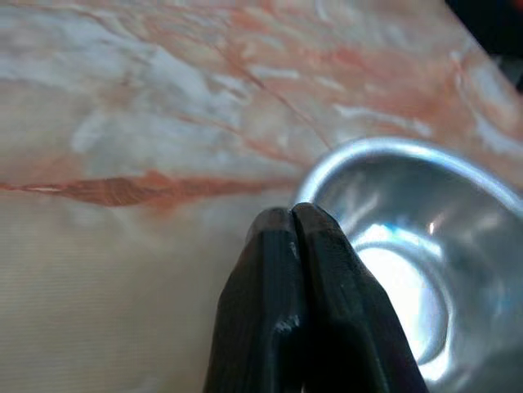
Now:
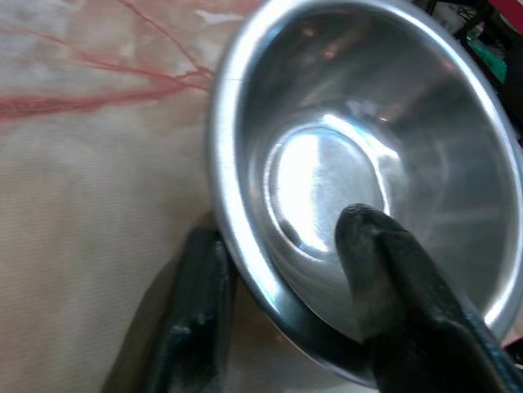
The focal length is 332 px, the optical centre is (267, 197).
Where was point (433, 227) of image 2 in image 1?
out of view
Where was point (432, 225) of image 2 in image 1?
out of view
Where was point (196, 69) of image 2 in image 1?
hidden
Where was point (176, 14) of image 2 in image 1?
[318, 107]
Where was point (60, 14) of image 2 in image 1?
[235, 108]
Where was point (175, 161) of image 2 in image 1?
hidden
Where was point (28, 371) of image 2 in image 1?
out of view
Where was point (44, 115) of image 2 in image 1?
[227, 195]
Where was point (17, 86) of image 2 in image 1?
[208, 169]
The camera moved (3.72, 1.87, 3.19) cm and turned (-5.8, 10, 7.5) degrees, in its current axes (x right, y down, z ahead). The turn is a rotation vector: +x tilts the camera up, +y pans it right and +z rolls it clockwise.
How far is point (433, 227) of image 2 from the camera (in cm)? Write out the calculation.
Same point in image 1: out of view, so can't triangulate
Depth ≈ 14.3 cm
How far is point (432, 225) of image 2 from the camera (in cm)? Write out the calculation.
Same point in image 1: out of view, so can't triangulate
Depth ≈ 14.4 cm
